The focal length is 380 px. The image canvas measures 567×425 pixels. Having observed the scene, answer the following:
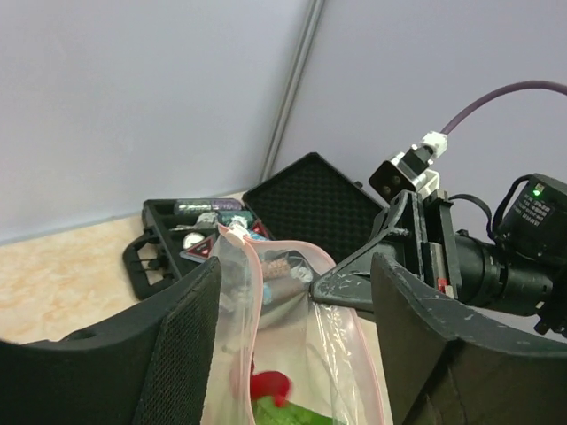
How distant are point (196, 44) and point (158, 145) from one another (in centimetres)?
21.1

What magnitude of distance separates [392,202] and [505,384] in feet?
0.910

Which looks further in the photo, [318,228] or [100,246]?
[318,228]

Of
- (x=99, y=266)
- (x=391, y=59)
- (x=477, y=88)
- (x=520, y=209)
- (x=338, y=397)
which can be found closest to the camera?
(x=338, y=397)

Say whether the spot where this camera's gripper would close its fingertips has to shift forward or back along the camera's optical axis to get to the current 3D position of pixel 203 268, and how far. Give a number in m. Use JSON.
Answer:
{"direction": "back", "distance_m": 0.021}

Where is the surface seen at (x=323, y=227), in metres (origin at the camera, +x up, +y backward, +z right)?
(-0.031, -0.765, 0.081)

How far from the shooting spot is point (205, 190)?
0.968 m

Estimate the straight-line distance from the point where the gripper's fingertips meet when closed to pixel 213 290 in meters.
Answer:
0.036

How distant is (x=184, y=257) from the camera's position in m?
0.660

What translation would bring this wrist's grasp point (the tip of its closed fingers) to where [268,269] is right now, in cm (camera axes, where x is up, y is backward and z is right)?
(-2.1, -12.0, -1.6)

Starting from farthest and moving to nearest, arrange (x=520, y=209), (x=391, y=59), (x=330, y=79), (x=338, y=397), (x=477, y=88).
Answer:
1. (x=330, y=79)
2. (x=391, y=59)
3. (x=477, y=88)
4. (x=520, y=209)
5. (x=338, y=397)

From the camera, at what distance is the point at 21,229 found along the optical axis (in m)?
0.661

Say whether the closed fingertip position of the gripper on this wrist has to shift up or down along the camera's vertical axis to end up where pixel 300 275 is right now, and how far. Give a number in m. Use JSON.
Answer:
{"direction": "down", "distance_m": 0.026}

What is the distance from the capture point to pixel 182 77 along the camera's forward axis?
2.444 feet

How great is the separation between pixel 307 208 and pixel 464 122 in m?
0.356

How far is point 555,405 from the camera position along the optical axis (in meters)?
0.046

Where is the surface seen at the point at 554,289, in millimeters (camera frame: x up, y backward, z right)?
(-66, -311, 229)

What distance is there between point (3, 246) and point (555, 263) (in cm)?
74.5

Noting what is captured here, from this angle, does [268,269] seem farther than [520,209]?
No

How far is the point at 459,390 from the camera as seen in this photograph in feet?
0.217

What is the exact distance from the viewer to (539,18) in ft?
2.031

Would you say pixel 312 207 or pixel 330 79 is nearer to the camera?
pixel 312 207

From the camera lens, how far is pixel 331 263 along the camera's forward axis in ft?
0.936

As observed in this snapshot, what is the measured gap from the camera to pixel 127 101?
686mm

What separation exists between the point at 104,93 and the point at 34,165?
16.0 cm

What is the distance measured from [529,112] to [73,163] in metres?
0.807

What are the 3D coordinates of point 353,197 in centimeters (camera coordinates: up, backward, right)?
(3.0, -78.7, 14.6)
